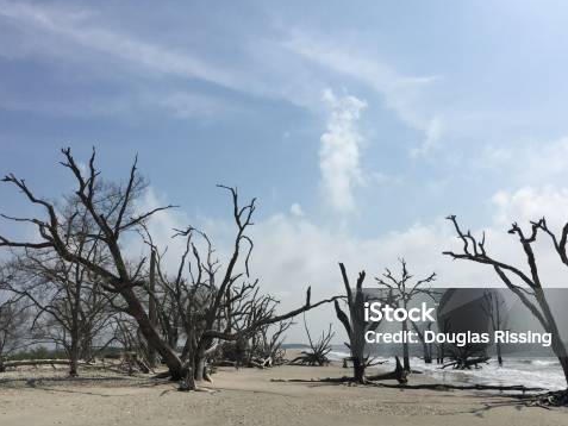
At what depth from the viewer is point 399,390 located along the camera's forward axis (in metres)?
15.1

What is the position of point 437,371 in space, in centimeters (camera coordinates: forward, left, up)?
(2976, -746, -774)

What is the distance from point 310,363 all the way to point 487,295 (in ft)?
37.2

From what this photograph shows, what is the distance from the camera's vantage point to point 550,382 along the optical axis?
70.9 ft

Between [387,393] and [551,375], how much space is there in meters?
15.6

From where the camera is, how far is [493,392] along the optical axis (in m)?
15.8

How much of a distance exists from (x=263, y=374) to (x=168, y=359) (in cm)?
797

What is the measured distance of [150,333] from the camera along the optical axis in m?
14.8

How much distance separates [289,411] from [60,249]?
293 inches

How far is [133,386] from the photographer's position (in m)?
13.4

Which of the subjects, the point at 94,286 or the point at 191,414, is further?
the point at 94,286

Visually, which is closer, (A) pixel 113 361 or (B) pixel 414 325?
(A) pixel 113 361

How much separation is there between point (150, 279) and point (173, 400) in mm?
7932

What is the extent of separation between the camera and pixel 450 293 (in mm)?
39134

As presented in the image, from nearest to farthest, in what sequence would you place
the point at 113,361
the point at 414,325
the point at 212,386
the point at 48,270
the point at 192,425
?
the point at 192,425 < the point at 212,386 < the point at 48,270 < the point at 113,361 < the point at 414,325

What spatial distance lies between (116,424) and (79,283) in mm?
9872

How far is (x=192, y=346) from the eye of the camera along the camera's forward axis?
14.7 meters

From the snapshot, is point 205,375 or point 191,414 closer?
point 191,414

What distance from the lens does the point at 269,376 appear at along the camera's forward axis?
799 inches

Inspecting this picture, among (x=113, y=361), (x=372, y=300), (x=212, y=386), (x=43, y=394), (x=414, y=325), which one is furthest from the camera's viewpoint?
(x=414, y=325)

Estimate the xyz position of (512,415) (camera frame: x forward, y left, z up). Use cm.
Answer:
(1000, -374, -333)

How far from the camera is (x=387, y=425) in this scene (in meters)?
8.27

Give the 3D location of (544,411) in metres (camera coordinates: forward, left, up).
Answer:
(11.09, -4.73, -3.60)
